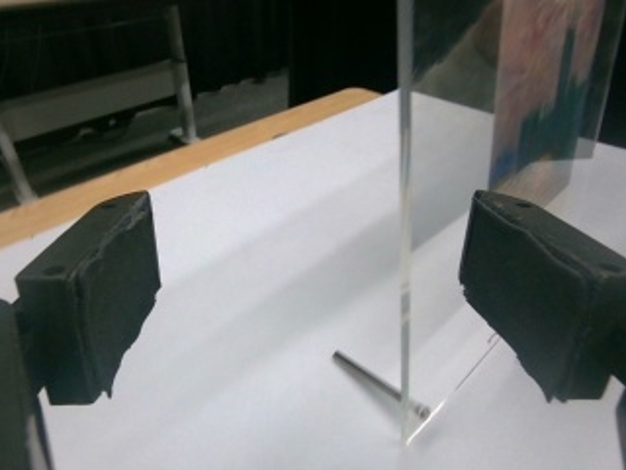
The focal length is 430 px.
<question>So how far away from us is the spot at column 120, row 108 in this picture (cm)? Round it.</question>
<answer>177 centimeters</answer>
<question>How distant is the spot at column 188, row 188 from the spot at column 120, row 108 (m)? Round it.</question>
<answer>1.57 meters</answer>
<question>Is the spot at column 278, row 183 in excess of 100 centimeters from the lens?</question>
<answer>no</answer>
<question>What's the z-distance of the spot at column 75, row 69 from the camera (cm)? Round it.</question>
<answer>177 centimeters</answer>
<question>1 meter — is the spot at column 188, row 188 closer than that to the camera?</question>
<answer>yes</answer>
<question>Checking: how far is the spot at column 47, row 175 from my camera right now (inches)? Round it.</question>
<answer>70 inches</answer>
